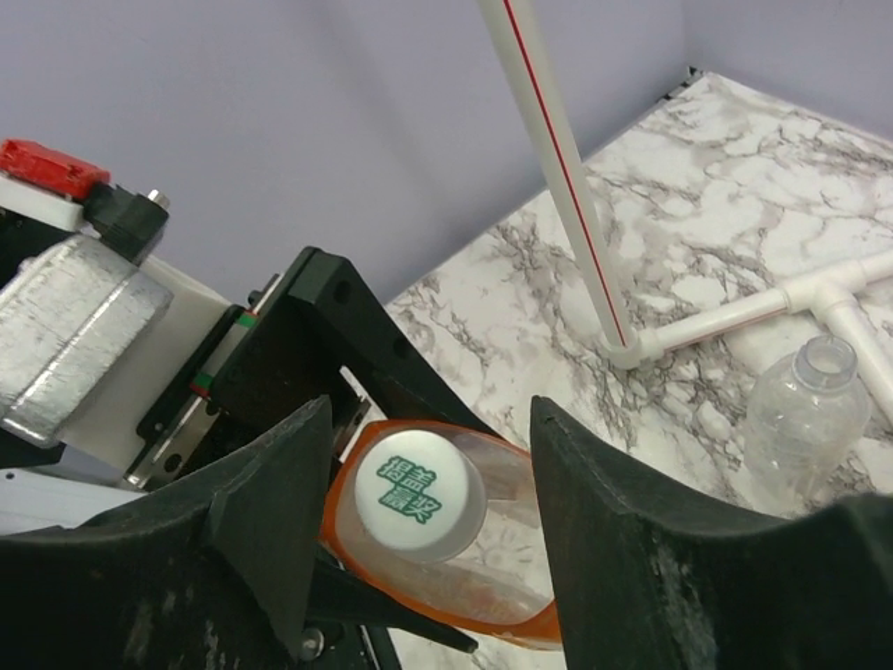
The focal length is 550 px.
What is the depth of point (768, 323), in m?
0.526
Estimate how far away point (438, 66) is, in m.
0.613
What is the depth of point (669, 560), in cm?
5.3
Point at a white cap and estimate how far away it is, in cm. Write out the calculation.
Location: (420, 494)
Edge pixels: (371, 449), (468, 545)
Span in pixels = √((468 − 371)² + (545 − 449)²) = 136 px
Actual span ≈ 3.6 cm
Depth = focal length × actual span / span in pixels = 550 × 3.6 / 136 = 14.6 cm
